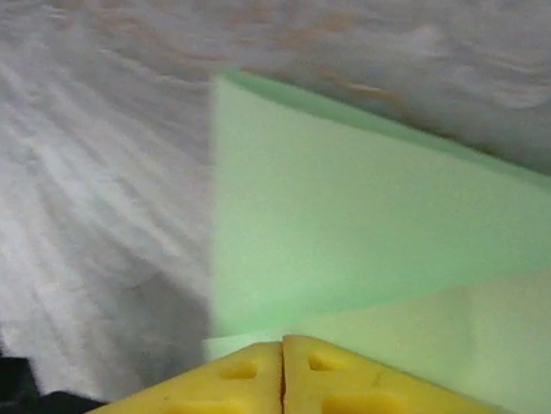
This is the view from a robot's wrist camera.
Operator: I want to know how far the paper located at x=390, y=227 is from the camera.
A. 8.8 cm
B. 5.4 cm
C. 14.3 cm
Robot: A
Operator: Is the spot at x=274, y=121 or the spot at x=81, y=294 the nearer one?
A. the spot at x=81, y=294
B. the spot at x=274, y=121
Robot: B
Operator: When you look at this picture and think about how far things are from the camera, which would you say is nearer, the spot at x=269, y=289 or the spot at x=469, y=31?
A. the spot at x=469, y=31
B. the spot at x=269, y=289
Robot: A
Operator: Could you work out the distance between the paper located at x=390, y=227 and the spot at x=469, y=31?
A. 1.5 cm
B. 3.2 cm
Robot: B
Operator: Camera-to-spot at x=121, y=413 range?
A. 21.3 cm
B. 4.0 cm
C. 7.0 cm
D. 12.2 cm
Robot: C
